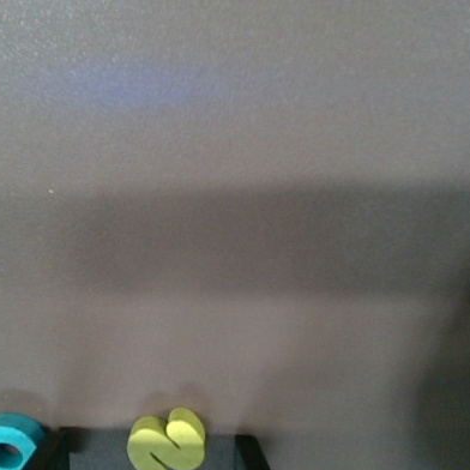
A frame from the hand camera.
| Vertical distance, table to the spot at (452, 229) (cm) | 0 |
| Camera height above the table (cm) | 13 |
